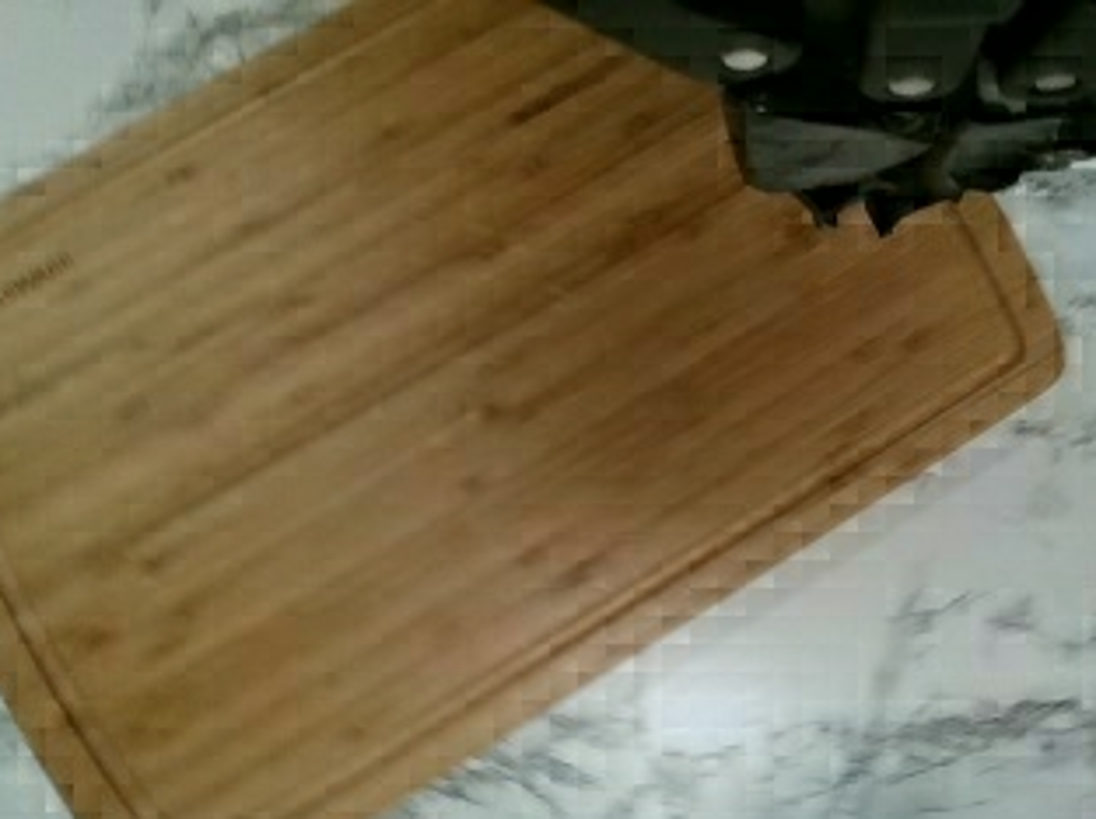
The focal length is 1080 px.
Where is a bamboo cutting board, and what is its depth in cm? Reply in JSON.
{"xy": [404, 386], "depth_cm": 42.4}
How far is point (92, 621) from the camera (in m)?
0.41
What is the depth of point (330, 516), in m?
0.41
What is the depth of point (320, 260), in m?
0.43
